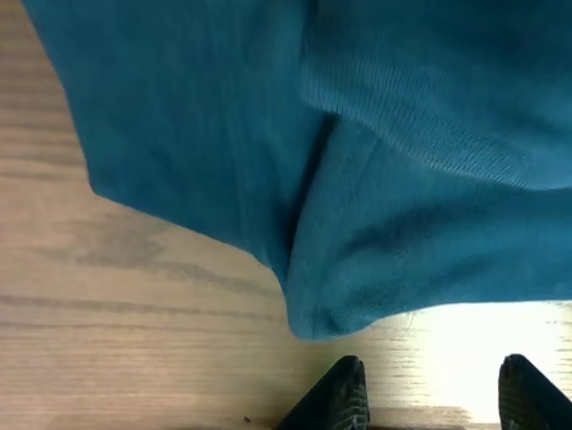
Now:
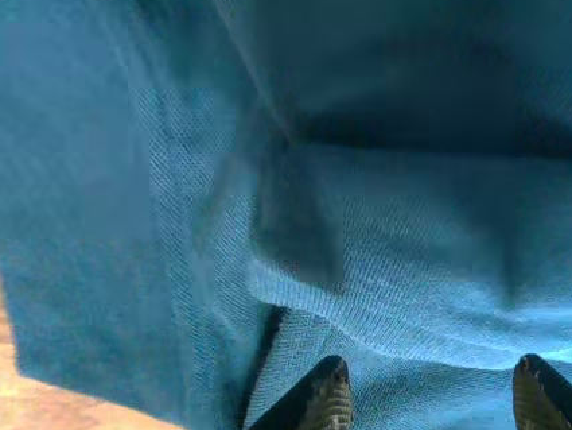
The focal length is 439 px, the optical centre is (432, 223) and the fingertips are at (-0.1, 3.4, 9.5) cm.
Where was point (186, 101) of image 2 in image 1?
out of view
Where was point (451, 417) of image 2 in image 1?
[483, 246]
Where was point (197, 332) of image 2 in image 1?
[249, 151]
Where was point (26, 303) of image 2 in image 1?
[93, 125]
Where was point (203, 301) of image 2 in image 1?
[255, 118]
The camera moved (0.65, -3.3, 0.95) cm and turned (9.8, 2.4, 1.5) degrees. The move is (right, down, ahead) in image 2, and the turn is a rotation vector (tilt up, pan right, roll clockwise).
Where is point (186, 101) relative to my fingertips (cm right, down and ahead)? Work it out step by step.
Match in image 1: out of view, so can't triangulate
Depth ≈ 11.9 cm
Right of the camera = (x - centre x) * depth / focal length = (186 - 432) * 11.9 / 439 = -6.7 cm
Down from the camera = (y - centre y) * depth / focal length = (101 - 223) * 11.9 / 439 = -3.3 cm
From the fingertips = (right, down, depth) - fingertips = (-6.7, -3.3, 11.9) - (-0.1, 3.4, 9.5) = (-6.6, -6.7, 2.4) cm
Would the fingertips close on that exact spot? no
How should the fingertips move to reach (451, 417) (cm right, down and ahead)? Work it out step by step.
Match in image 1: (483, 246)
Lens distortion: small
With the camera's turn undone = (483, 246) rotated by (-9.8, -2.4, -1.5) degrees = (467, 321)
Shift in y = 321 - 417 = -96 px
Pixels from centre = 321 - 223 = 98 px
Depth = (focal length * move down - pixels from centre * move ahead) / shift = (439 * (-3.3) - 98 * 0.95) / (-96) = (-1448.7 - 93.1) / (-96) = -1541.8 / (-96) = 16.1 cm
Right of the camera = (x - centre x) * depth / focal length = (451 - 432) * 16.1 / 439 = 0.7 cm
Down from the camera = (y - centre y) * depth / focal length = (417 - 223) * 16.1 / 439 = 7.1 cm
From the fingertips = (right, down, depth) - fingertips = (0.7, 7.1, 16.1) - (-0.1, 3.4, 9.5) = (0.8, 3.7, 6.6) cm
Would the fingertips close on that exact spot? no
